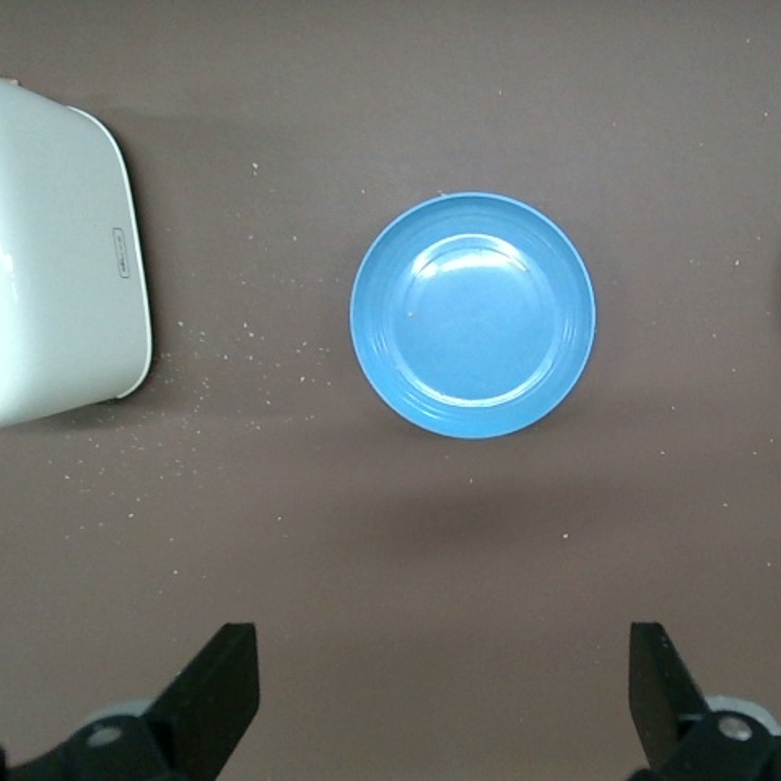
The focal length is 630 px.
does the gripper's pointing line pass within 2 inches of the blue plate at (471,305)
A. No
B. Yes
A
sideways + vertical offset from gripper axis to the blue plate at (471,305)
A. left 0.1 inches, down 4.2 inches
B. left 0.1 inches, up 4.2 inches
B
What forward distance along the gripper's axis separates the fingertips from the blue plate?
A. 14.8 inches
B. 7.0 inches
A
